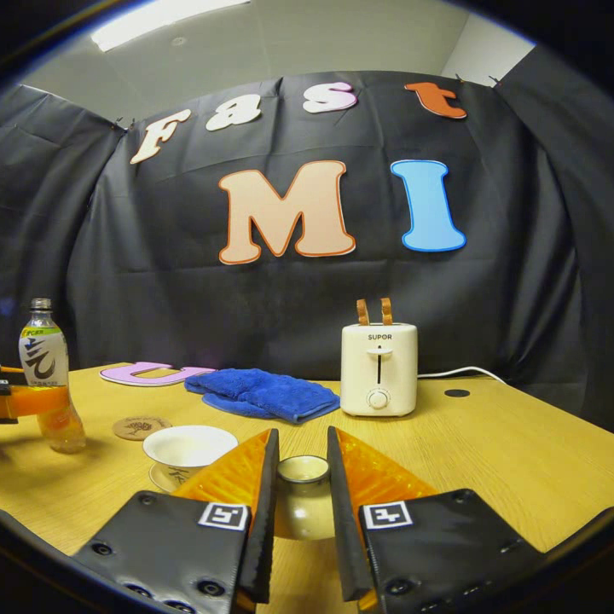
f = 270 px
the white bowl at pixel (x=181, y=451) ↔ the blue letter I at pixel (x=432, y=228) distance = 72.4 cm.
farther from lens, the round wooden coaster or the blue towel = The blue towel.
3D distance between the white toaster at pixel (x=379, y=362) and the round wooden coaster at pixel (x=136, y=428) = 40.6 cm.
